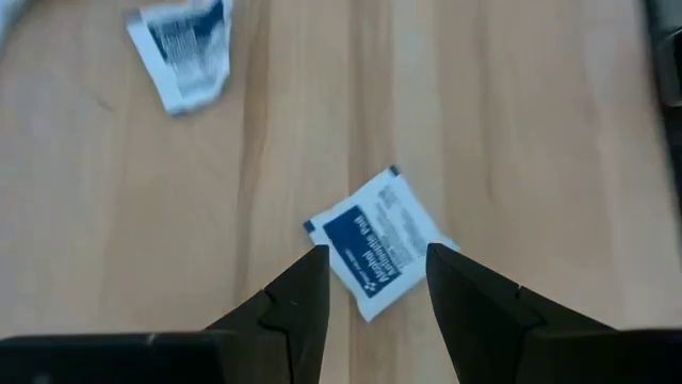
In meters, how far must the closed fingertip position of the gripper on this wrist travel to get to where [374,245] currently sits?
0.037

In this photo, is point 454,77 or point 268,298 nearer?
point 268,298

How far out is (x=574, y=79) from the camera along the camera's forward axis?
187 millimetres

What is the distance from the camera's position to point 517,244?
0.527ft

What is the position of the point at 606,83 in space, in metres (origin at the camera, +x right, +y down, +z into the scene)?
(0.148, -0.063, 0.191)

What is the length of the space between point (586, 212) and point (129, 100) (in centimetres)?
21.7

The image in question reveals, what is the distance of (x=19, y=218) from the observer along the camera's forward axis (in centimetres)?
12.3

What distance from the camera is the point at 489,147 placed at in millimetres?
168

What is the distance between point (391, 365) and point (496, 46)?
16.4 centimetres

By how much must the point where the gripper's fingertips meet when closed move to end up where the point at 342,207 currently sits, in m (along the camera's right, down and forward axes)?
(-0.011, -0.014, 0.038)

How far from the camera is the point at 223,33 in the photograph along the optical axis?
0.149 meters

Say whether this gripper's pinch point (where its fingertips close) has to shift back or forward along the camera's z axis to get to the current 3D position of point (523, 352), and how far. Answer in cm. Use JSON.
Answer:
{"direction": "back", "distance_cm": 5.2}

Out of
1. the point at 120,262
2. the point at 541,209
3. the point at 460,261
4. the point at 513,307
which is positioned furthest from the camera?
the point at 541,209

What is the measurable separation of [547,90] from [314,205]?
13.9 centimetres

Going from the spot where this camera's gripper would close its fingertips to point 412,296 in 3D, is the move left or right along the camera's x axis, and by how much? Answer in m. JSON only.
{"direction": "right", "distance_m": 0.019}

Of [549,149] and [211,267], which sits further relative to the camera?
[549,149]

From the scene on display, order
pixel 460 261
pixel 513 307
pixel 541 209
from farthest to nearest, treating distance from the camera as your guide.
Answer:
pixel 541 209, pixel 460 261, pixel 513 307

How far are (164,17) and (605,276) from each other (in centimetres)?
23.7

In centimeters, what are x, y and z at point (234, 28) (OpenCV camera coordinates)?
(-4.8, -7.4, 15.3)

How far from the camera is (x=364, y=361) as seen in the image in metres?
0.137

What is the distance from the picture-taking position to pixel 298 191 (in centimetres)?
14.5

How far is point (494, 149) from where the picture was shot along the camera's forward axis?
16.8 centimetres

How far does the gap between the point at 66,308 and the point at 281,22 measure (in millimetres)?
143

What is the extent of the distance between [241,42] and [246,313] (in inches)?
5.06

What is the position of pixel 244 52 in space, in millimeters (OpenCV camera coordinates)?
(-44, -63, 151)

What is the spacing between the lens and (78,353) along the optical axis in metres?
0.035

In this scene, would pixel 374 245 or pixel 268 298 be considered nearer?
pixel 268 298
